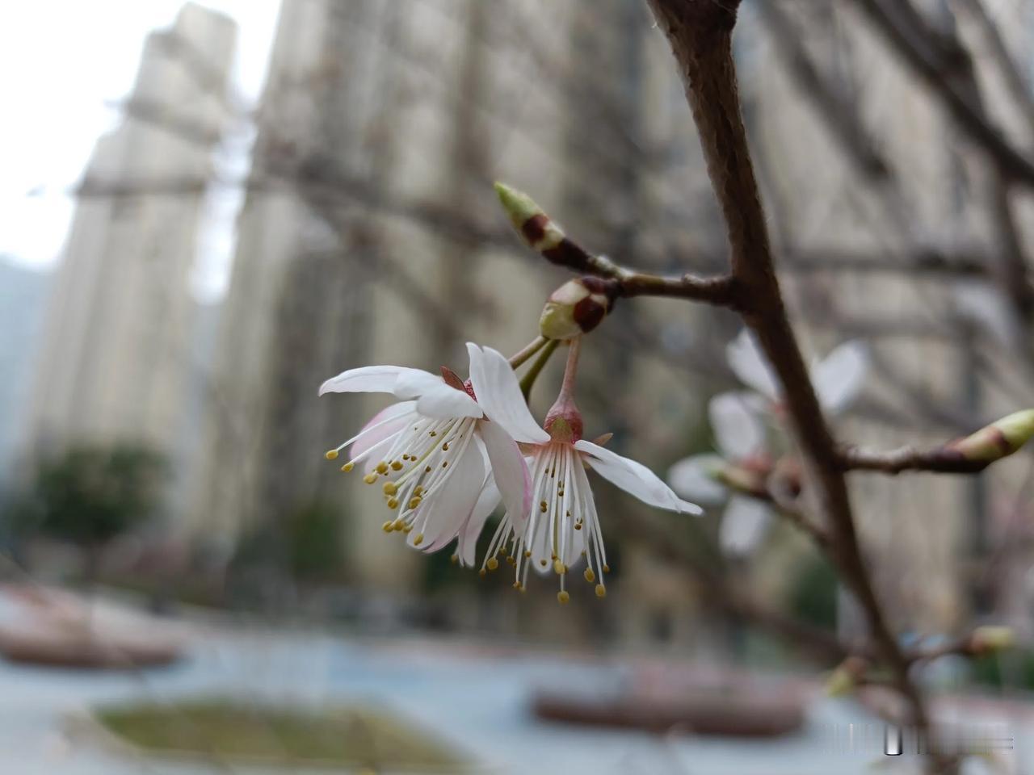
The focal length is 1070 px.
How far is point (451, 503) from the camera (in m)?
0.10
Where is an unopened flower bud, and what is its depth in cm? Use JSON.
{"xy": [576, 308], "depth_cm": 8.6}
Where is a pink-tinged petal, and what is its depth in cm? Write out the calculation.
Location: (634, 479)
Edges: (575, 443), (702, 513)
Size in the image = √((702 − 575)² + (513 − 443)²) = 145 px
Real size ≈ 1.3 cm
Depth = focal length × real size ÷ size in the image = 1070 × 1.3 ÷ 145 = 9.6 cm
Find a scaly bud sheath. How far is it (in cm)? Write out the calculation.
Location: (542, 231)
Edges: (495, 187), (590, 271)
Size in the image = √((590 − 495)² + (271 − 187)²) = 127 px
Real size ≈ 1.1 cm
Depth = focal length × real size ÷ size in the image = 1070 × 1.1 ÷ 127 = 9.3 cm
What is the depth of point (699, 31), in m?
0.08
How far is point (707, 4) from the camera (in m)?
0.07
